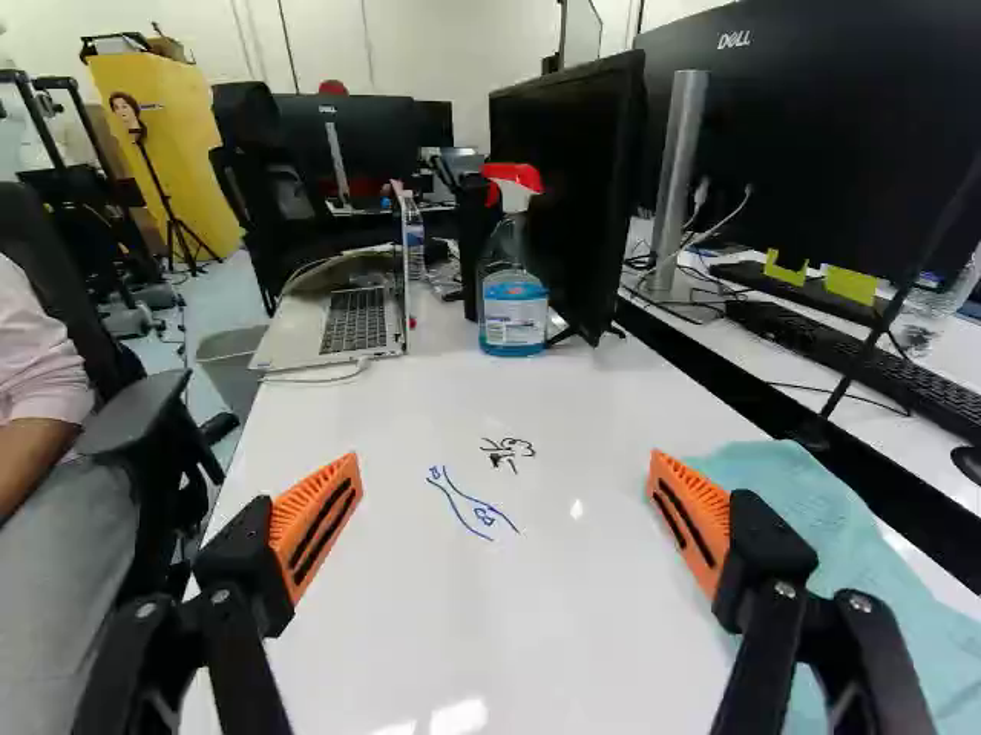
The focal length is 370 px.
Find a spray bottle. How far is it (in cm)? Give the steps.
Pixel: (512, 302)
Edge pixels: (512, 164), (512, 356)
Apparent span = 356 − 164 = 192 px
Actual span ≈ 26.2 cm
Depth = focal length × actual span ÷ apparent span = 370 × 26.2 ÷ 192 = 50.5 cm
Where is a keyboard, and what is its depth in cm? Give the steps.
Pixel: (356, 320)
Edge pixels: (327, 321), (384, 319)
Apparent span = √((384 − 327)² + (321 − 319)²) = 57 px
Actual span ≈ 9.9 cm
Depth = focal length × actual span ÷ apparent span = 370 × 9.9 ÷ 57 = 64.3 cm
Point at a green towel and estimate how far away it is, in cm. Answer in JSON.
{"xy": [822, 509], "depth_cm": 30.9}
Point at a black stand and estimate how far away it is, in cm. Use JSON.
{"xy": [175, 225], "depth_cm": 294.8}
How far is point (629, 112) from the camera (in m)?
0.38
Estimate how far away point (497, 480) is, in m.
0.38
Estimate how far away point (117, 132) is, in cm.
234.1
